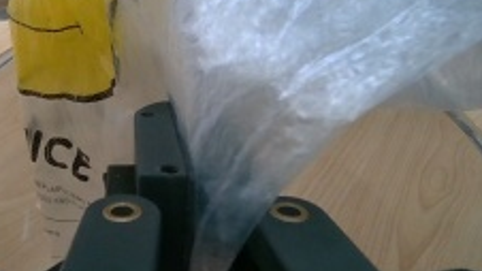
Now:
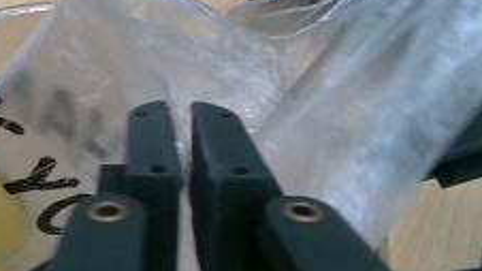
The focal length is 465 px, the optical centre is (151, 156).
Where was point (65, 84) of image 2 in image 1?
[155, 91]
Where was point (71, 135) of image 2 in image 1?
hidden
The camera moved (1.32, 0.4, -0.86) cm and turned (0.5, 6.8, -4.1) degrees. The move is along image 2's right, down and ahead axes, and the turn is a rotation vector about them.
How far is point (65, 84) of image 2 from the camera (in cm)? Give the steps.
In image 1: (155, 91)
Lens distortion: small
With the camera's turn undone = (155, 91) rotated by (-0.5, -6.8, 4.1) degrees = (104, 93)
Shift in x = 104 - 65 = 39 px
Pixels from centre = 104 - 151 = -47 px
Depth = (focal length · move right - pixels from centre · move ahead) / shift = (465 · 1.32 - (-47) · (-0.86)) / 39 = (613.8 - 40.42) / 39 = 573.38 / 39 = 14.7 cm
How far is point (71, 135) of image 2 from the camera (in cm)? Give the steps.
In image 1: hidden, so can't triangulate
Depth by eye ≈ 13.7 cm
